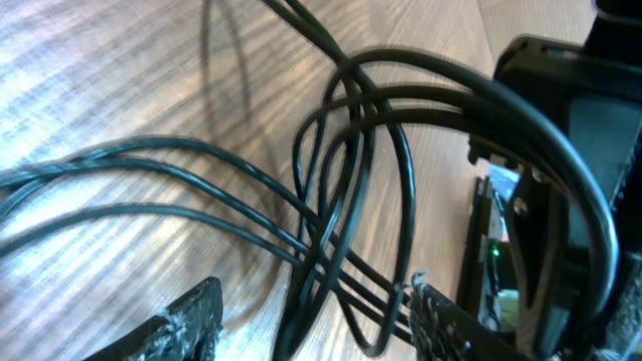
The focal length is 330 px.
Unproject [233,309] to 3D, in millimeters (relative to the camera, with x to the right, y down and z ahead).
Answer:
(-42, 60, 153)

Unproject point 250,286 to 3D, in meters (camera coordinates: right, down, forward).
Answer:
(-0.036, 0.052, 0.162)

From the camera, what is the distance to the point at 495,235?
17.91 inches

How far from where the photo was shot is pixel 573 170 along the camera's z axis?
81mm

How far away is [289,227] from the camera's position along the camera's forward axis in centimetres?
18.8

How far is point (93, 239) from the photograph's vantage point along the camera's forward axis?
113mm

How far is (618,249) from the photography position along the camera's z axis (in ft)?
0.279

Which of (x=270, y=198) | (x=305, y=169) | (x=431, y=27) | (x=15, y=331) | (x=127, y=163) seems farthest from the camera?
(x=431, y=27)

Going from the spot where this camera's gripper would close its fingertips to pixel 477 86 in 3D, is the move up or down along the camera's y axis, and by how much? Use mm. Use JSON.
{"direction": "up", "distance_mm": 60}

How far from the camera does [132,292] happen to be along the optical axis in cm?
12.1

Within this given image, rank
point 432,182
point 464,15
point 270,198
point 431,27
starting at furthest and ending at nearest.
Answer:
point 464,15
point 431,27
point 432,182
point 270,198

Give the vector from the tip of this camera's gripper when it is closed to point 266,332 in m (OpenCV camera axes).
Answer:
(-0.028, 0.044, 0.072)

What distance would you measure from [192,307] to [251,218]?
0.294 ft

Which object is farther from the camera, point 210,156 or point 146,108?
point 210,156

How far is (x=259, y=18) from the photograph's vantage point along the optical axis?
0.187 m

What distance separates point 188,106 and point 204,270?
0.074m

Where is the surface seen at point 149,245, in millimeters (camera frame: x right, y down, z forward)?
(-67, 25, 127)

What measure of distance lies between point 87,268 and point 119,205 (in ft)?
0.077

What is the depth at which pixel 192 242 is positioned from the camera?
141 mm

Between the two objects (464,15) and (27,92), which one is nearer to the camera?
(27,92)

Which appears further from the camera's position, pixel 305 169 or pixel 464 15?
pixel 464 15

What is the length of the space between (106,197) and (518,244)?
0.502 feet

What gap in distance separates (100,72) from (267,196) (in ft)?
0.302

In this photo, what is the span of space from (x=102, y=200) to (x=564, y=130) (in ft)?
0.510

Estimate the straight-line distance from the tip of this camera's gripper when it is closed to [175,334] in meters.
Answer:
0.041

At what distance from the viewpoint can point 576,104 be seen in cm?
9.9

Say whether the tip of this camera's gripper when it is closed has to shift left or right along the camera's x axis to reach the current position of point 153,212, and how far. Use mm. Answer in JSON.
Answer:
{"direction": "left", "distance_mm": 66}
